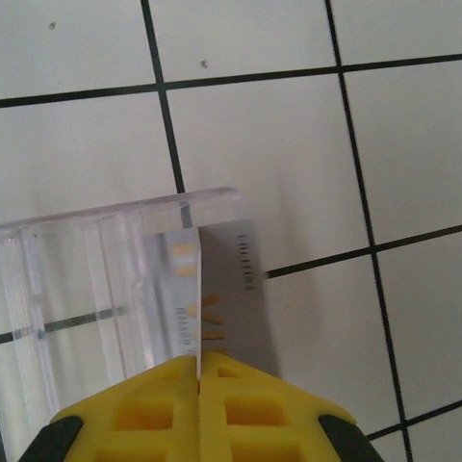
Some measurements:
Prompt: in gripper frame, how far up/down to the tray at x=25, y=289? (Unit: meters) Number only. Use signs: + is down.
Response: +0.021

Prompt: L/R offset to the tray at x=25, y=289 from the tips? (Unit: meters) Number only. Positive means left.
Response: +0.072

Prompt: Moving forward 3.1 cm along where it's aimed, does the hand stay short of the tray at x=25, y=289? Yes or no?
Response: yes

